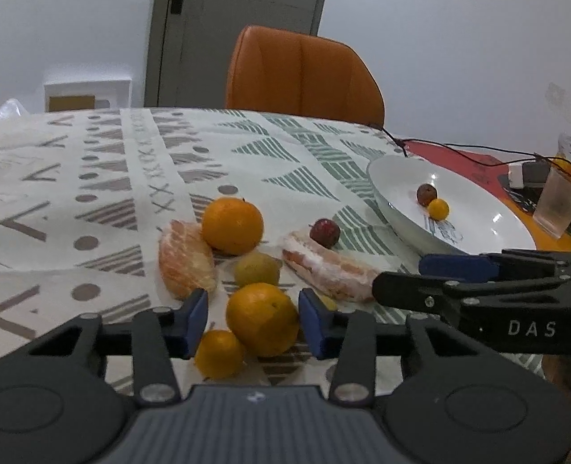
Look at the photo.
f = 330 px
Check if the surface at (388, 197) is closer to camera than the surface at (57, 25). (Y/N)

Y

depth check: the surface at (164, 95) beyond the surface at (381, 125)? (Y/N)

Y

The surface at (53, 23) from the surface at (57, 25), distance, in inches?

1

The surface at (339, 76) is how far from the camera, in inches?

32

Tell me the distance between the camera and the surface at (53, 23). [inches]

40

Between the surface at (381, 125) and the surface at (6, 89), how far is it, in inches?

66

